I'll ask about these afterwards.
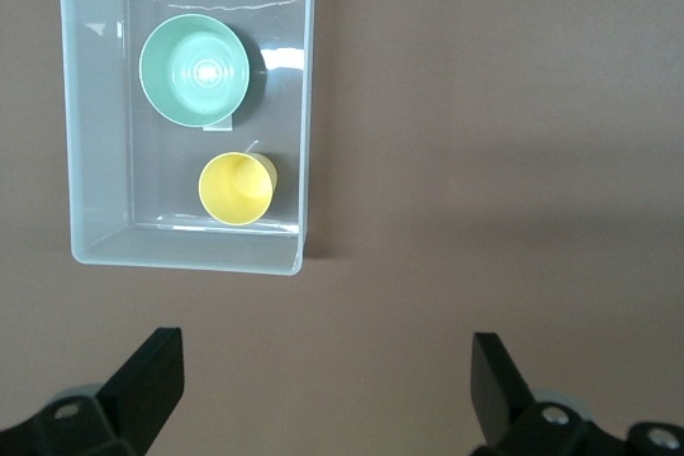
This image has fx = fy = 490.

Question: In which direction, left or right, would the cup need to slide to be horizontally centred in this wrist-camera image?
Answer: Right

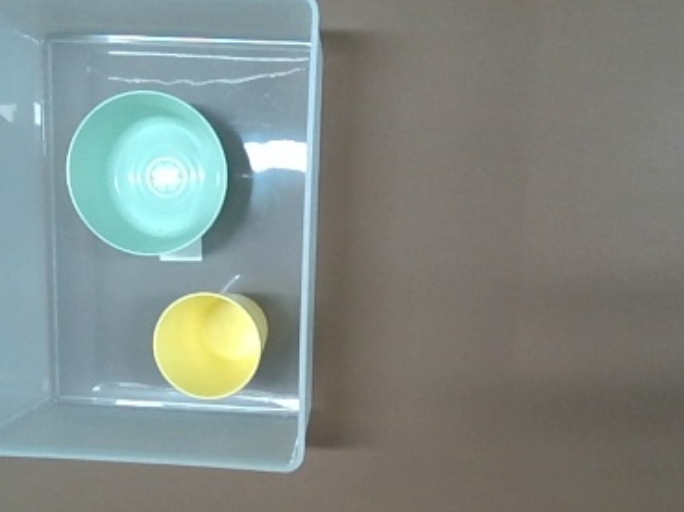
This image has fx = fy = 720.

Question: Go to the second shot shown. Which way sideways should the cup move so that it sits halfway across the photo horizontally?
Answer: Right

